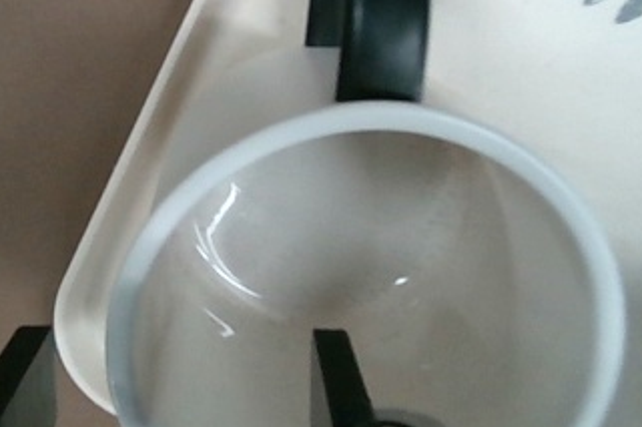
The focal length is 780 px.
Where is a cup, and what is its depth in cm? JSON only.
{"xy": [328, 201], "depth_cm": 22.5}
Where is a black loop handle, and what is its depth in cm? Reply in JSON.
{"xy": [368, 11], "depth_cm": 13.4}
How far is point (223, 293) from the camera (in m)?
0.229
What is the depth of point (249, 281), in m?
0.230
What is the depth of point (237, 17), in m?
0.211
